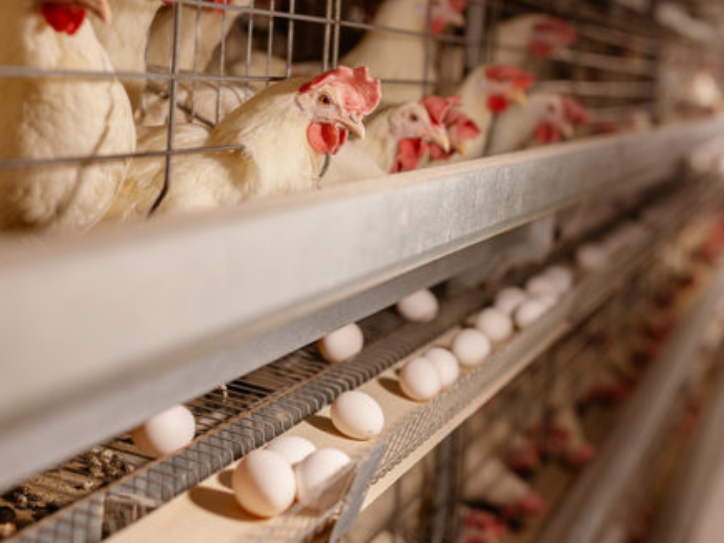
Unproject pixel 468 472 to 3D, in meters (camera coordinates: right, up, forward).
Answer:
(0.27, -0.51, 2.22)

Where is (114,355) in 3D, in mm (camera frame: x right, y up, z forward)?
(-131, -44, 462)

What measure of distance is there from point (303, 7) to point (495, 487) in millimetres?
1273

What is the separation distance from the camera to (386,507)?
1745 mm

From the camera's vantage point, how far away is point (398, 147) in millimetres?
1365

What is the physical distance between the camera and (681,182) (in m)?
4.85

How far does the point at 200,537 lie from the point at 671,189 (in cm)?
427

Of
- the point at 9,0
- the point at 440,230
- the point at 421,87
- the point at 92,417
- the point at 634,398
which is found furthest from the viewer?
the point at 634,398

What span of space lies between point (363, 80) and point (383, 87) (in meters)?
0.69

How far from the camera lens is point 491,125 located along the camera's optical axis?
6.35ft

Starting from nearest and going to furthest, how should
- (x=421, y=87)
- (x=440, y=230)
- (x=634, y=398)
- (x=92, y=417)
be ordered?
(x=92, y=417), (x=440, y=230), (x=421, y=87), (x=634, y=398)

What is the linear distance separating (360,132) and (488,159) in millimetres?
172

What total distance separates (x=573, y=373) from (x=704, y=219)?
129 inches

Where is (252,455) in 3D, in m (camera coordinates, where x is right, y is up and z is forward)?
(-0.11, -0.19, 0.90)

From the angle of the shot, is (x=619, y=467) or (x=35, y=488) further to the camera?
(x=619, y=467)

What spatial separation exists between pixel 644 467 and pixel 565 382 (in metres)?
0.38

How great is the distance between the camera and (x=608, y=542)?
2.37 m

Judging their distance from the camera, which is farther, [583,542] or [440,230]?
[583,542]

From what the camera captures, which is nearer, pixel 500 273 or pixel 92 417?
pixel 92 417

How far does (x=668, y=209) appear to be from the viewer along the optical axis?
12.7ft

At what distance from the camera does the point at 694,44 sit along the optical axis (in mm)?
5307

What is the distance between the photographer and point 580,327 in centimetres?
326

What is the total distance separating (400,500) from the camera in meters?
1.70
